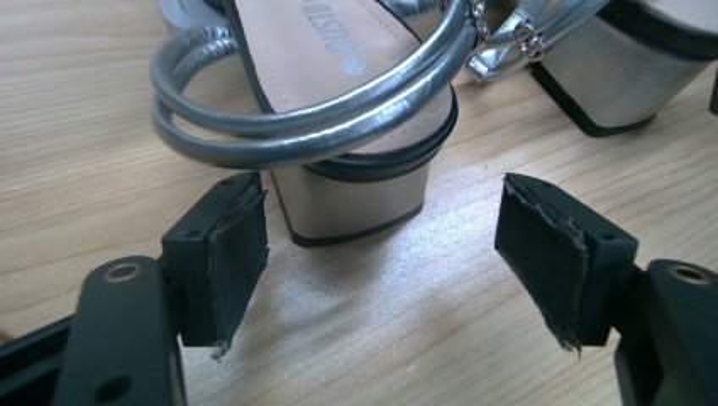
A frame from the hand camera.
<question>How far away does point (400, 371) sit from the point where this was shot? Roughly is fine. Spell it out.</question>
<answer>One hundred ten millimetres.</answer>
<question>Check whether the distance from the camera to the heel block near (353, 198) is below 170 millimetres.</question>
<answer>Yes.</answer>
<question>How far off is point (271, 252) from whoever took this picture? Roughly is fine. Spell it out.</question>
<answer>One hundred twenty-four millimetres.</answer>
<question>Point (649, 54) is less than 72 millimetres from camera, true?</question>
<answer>No.</answer>
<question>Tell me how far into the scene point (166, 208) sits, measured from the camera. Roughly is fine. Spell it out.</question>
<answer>One hundred twenty-seven millimetres.</answer>
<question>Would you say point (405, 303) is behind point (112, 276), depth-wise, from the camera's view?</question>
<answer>Yes.</answer>
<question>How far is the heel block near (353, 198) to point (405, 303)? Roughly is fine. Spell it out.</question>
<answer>Forty millimetres.</answer>
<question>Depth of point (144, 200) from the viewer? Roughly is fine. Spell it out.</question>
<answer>One hundred twenty-eight millimetres.</answer>
